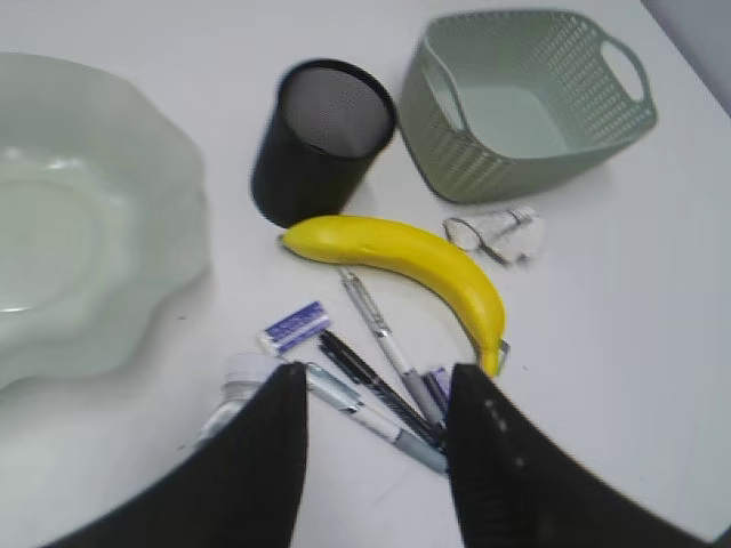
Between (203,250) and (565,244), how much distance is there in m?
0.328

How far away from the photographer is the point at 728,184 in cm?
63.6

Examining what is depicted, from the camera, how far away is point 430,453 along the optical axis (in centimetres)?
37.3

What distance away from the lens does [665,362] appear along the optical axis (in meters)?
0.488

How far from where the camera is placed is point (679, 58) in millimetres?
721

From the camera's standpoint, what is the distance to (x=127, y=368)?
343mm

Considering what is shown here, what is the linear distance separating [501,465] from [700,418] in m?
0.483

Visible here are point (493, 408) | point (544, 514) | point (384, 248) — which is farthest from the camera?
point (384, 248)

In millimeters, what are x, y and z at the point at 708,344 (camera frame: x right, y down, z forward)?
(311, 82, 515)

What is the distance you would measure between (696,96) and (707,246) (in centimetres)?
22.8

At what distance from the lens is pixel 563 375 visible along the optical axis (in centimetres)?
44.7

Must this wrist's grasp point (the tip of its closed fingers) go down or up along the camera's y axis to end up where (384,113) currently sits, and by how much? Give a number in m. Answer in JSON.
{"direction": "up", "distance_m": 0.129}

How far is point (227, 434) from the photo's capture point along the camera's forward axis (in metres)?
0.088

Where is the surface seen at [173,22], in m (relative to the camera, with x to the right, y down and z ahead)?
(-0.163, -0.197, 0.480)

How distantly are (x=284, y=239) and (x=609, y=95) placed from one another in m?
0.335

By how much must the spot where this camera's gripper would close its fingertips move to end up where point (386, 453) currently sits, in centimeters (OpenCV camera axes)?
(1.1, 9.7, 25.3)

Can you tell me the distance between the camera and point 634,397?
46.1 cm

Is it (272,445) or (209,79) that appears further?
(209,79)

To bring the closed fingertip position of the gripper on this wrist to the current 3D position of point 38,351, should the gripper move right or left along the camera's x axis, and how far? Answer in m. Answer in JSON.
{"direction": "left", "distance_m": 0.173}

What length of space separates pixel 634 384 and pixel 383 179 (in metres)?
0.268

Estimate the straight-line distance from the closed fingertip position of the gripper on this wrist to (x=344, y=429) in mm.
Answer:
264

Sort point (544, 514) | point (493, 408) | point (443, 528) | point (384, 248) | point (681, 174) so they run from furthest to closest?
point (681, 174) → point (384, 248) → point (443, 528) → point (493, 408) → point (544, 514)

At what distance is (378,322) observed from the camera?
1.329 feet

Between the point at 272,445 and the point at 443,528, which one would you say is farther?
the point at 443,528

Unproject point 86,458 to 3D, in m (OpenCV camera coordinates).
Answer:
(-0.156, 0.114, 0.316)

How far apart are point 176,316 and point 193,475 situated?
307 millimetres
